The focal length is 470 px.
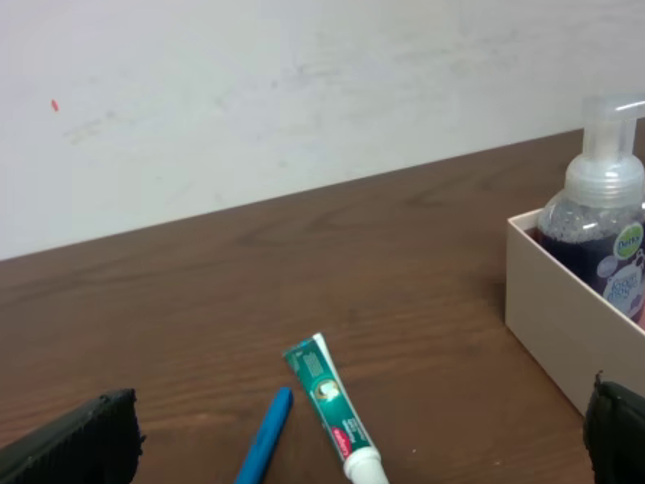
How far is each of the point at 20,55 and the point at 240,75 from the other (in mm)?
226

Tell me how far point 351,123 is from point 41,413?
44.0 cm

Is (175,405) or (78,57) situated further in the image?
(78,57)

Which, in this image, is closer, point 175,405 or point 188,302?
point 175,405

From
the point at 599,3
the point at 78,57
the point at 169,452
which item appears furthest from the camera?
the point at 599,3

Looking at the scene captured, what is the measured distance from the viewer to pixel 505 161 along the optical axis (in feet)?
1.954

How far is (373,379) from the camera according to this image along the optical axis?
32.8cm

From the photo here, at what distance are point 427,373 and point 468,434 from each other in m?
0.055

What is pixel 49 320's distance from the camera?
0.476 meters

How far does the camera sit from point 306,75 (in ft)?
1.834

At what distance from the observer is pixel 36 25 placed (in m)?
0.500

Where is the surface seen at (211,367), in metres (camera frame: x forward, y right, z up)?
(0.371, -0.086, -0.098)

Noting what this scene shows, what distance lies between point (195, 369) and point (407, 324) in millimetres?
170

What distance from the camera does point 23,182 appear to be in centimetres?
57.5

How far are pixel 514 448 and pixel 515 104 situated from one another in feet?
1.598

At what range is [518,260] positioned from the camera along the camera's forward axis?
0.961 feet

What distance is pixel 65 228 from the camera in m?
0.611

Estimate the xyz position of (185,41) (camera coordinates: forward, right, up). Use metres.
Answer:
(0.525, -0.150, 0.221)

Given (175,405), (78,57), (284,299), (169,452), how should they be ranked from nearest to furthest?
(169,452)
(175,405)
(284,299)
(78,57)

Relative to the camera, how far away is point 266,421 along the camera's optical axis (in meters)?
0.301

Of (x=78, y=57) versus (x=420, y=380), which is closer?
(x=420, y=380)

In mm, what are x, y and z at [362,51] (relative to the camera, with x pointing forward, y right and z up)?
(553, 49, 226)

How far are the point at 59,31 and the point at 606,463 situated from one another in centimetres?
59.3
